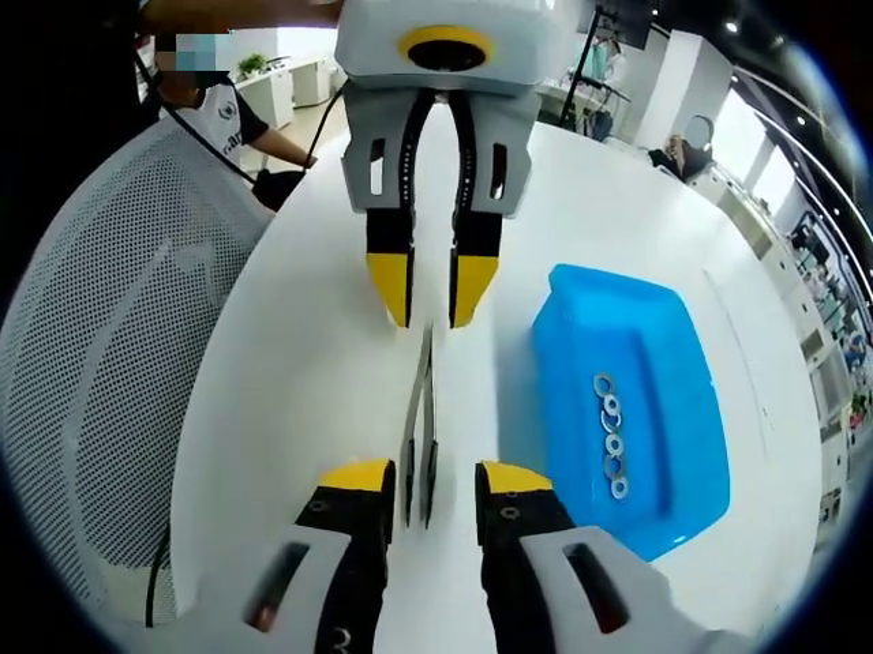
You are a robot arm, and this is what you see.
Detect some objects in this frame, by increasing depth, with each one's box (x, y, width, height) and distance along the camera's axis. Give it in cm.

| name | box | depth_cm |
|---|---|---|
| metal washer | [610, 477, 19, 23] | 13.4 |
| metal washer | [604, 433, 19, 23] | 15.1 |
| metal washer | [603, 394, 18, 23] | 16.5 |
| metal tweezers | [402, 326, 36, 203] | 16.5 |
| blue plastic bin | [533, 264, 197, 297] | 19.4 |

